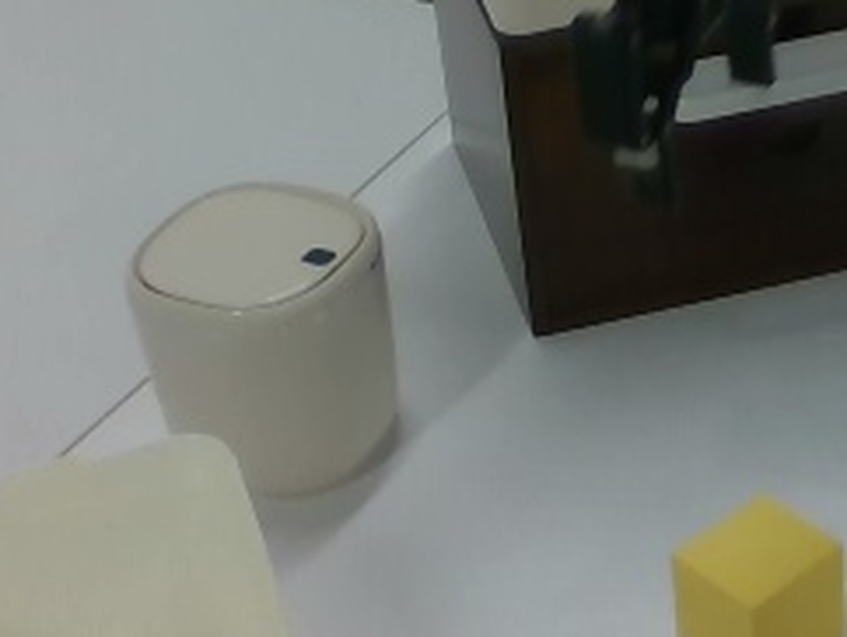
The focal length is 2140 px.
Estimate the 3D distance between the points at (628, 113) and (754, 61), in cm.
12.7
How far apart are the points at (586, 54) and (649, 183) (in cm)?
7.9
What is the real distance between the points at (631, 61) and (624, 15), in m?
0.019
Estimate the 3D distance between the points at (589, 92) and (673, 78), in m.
0.038
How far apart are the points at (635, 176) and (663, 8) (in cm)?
8.2
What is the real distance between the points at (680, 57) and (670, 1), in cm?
2.5
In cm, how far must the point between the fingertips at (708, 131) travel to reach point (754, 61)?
4.4
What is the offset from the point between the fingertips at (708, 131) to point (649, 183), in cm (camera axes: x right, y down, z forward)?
-2.8, 2.4, -4.1
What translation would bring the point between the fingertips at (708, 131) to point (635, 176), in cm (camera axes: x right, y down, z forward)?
-3.4, 2.1, -4.1
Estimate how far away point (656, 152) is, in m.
0.907
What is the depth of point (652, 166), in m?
0.910
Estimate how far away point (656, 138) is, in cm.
90.4
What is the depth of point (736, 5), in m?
0.966
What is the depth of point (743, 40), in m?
0.976
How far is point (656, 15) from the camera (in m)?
0.876
